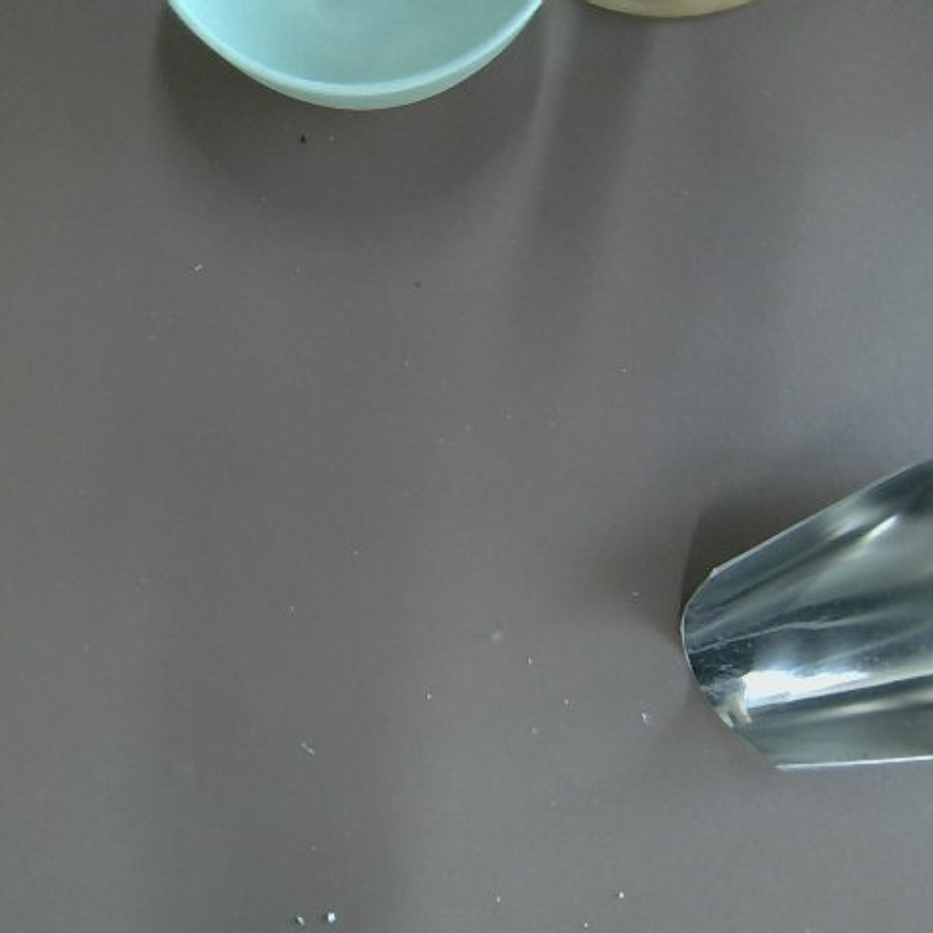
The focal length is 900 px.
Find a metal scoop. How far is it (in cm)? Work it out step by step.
Pixel: (875, 605)
Edges: (851, 493), (875, 764)
Size in pixels = √((875 − 851)² + (764 − 493)²) = 272 px
True size ≈ 8.9 cm
Distance from the camera = focal length × true size / size in pixels = 900 × 8.9 / 272 = 29.4 cm
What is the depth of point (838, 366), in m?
0.308
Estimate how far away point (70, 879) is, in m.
0.325
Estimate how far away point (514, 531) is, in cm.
31.5
